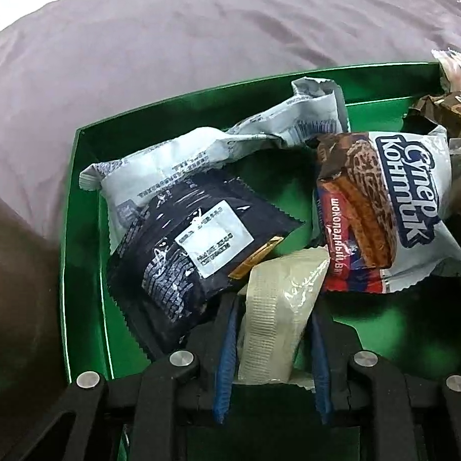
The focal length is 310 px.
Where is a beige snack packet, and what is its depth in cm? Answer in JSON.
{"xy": [282, 286], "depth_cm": 10.2}
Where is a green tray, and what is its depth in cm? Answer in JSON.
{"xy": [270, 439], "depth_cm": 9.2}
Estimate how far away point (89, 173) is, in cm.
12.8
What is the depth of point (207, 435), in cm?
9.2
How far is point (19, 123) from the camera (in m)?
0.19
